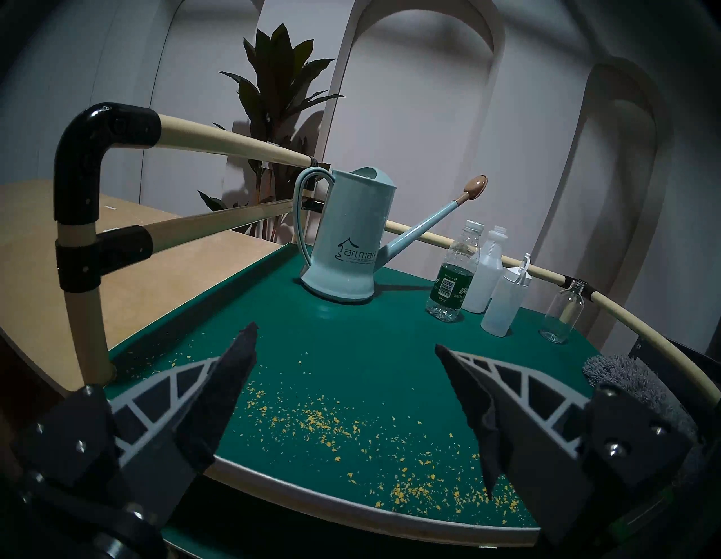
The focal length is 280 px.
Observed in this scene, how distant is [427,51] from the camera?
1350 millimetres

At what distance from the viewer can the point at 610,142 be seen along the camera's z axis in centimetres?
136.2

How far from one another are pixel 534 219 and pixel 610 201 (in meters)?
0.685

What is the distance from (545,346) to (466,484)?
1.379ft

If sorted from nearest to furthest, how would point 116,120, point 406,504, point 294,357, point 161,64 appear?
point 116,120
point 406,504
point 294,357
point 161,64

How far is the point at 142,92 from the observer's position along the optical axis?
148.6cm

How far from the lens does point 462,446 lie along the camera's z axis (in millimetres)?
241

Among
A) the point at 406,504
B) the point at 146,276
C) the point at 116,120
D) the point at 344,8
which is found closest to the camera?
the point at 116,120

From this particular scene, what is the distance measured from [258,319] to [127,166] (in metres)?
2.087

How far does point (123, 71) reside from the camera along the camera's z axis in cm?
135.2

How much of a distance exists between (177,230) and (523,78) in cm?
168.7

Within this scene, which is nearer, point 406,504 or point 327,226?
point 406,504

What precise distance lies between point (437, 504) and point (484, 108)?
66.01 inches

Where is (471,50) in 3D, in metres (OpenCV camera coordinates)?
(0.656, -1.272, 1.317)

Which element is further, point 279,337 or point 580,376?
point 580,376

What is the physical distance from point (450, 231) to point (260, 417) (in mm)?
1440

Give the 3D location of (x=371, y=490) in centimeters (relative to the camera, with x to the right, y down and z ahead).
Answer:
(1.2, 15.6, 18.4)

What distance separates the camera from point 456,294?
47.9 cm

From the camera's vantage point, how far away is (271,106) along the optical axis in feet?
3.798

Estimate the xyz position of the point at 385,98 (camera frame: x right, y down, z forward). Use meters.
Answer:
(0.175, -1.009, 1.457)

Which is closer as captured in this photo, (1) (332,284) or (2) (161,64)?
(1) (332,284)

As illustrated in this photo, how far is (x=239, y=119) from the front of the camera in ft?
4.660

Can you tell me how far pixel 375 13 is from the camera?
1.313m
